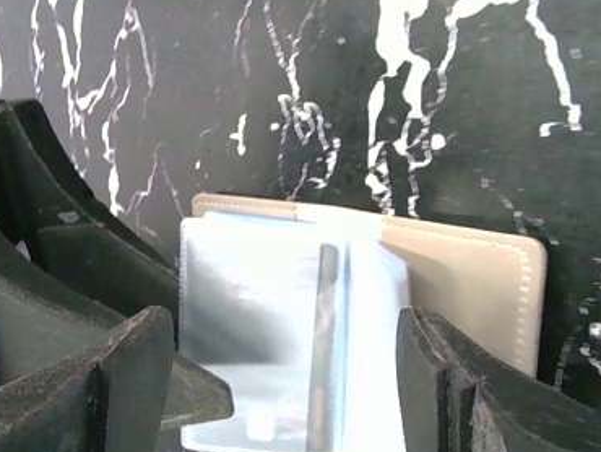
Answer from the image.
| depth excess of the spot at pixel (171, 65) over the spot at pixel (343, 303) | 3 inches |
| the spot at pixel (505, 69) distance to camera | 7 inches |
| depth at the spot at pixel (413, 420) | 5 inches |
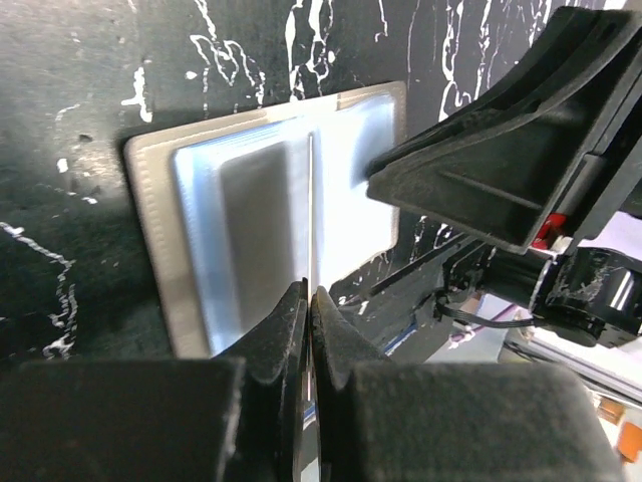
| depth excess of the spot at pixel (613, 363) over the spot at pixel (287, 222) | 16 inches |
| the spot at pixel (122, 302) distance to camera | 6 inches |
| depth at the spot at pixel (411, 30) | 8 inches |
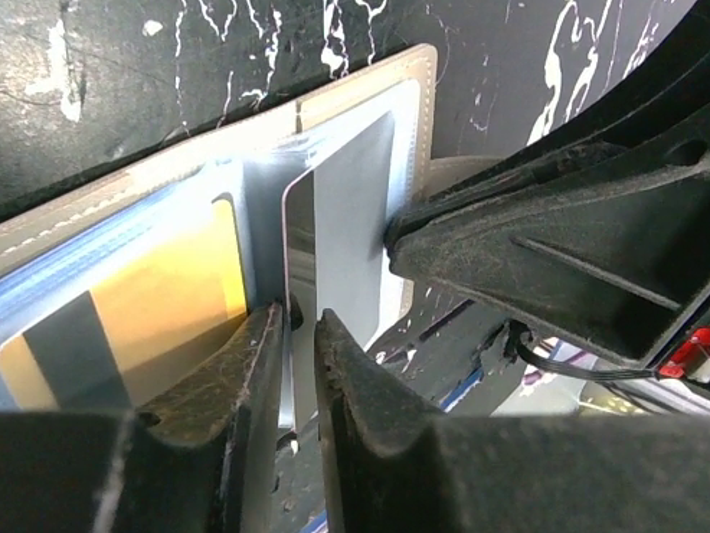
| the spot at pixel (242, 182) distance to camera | 5 inches |
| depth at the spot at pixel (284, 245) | 5 inches |
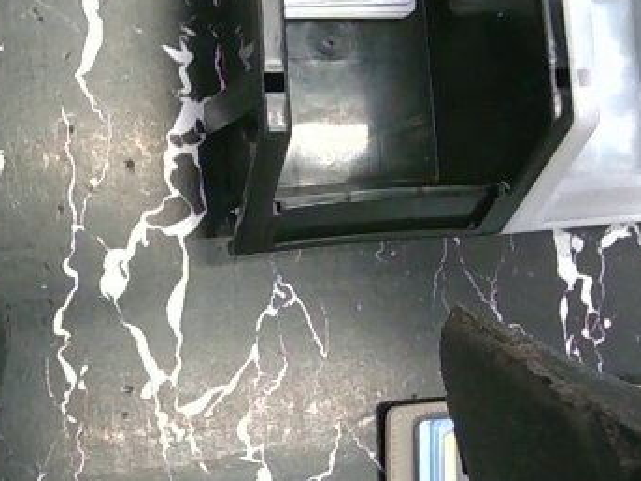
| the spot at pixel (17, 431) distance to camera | 11 inches |
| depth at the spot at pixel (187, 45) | 12 inches |
